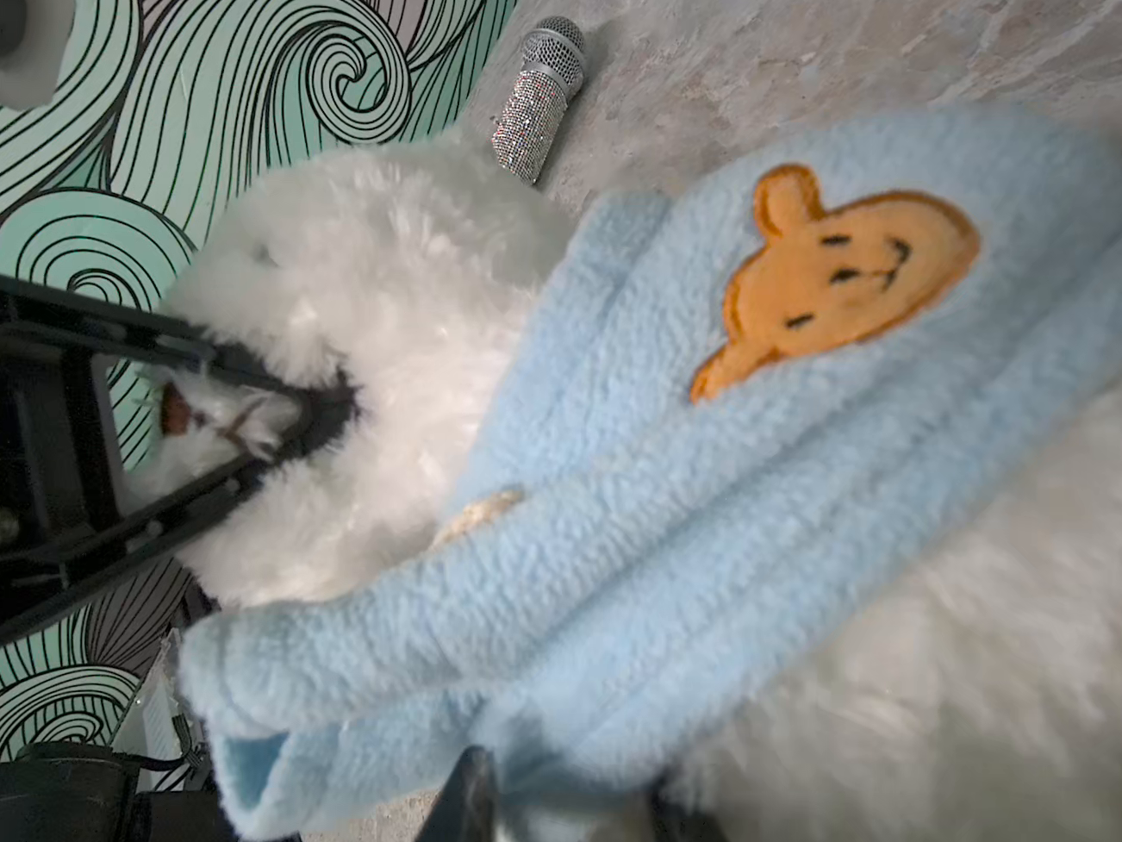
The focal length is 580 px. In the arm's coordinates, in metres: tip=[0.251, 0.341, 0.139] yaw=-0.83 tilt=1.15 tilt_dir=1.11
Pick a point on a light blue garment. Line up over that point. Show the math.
Light blue garment: pixel (705, 530)
Spot straight below the gripper: (558, 777)
Error right in the image ≈ 0.040 m
Error up in the image ≈ 0.022 m
Image right, in the arm's axes = (cos(yaw), sin(yaw)) = (cos(-0.83), sin(-0.83)) = (0.675, -0.738)
Image up, in the arm's axes = (-sin(yaw), cos(yaw)) = (0.738, 0.675)
Move = error right * image right + error up * image up = 0.040 * (0.675, -0.738) + 0.022 * (0.738, 0.675) = (0.043, -0.015) m
Goal = tip + move = (0.251, 0.341) + (0.043, -0.015) = (0.294, 0.326) m
Distance to move = sqrt(0.043^2 + (-0.015)^2) = 0.046 m
Lined up before moving (within 0.02 m)? 0.046 >= 0.02, so no
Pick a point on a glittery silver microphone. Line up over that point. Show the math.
Glittery silver microphone: pixel (555, 63)
Spot straight below the gripper: (558, 777)
Error right in the image ≈ -0.070 m
Error up in the image ≈ 0.424 m
Image right, in the arm's axes = (cos(yaw), sin(yaw)) = (cos(-0.83), sin(-0.83)) = (0.675, -0.738)
Image up, in the arm's axes = (-sin(yaw), cos(yaw)) = (0.738, 0.675)
Move = error right * image right + error up * image up = -0.070 * (0.675, -0.738) + 0.424 * (0.738, 0.675) = (0.266, 0.338) m
Goal = tip + move = (0.251, 0.341) + (0.266, 0.338) = (0.517, 0.679) m
Distance to move = sqrt(0.266^2 + 0.338^2) = 0.430 m
Lined up before moving (within 0.02 m)? 0.430 >= 0.02, so no
